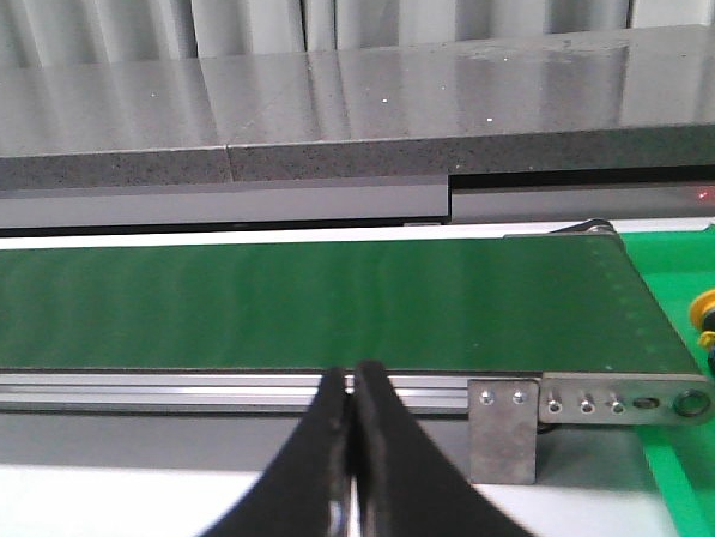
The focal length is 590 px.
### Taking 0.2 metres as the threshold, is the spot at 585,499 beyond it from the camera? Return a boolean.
True

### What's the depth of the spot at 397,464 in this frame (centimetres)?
7.9 centimetres.

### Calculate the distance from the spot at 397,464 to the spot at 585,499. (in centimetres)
Close to 27.2 centimetres.

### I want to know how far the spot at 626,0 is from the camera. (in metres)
Estimated at 1.050 metres.

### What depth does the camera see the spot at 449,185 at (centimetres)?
About 60.0 centimetres from the camera.

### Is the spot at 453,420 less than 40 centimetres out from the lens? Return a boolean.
True

